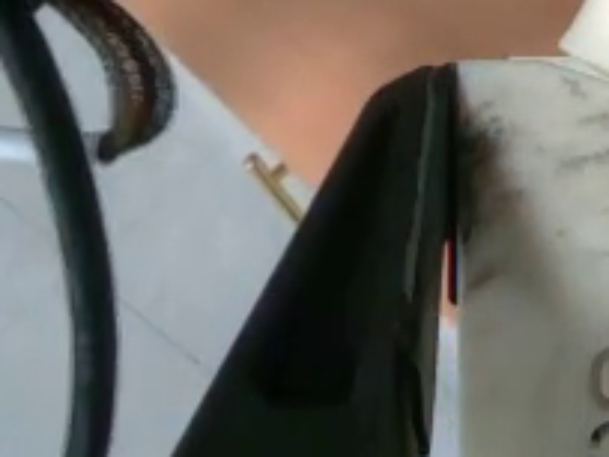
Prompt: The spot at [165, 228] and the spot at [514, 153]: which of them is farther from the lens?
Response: the spot at [165, 228]

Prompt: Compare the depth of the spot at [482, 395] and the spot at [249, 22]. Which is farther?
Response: the spot at [249, 22]

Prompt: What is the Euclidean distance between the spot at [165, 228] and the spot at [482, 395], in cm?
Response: 109.6 cm

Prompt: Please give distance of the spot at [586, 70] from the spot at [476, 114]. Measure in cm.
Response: 1.5 cm

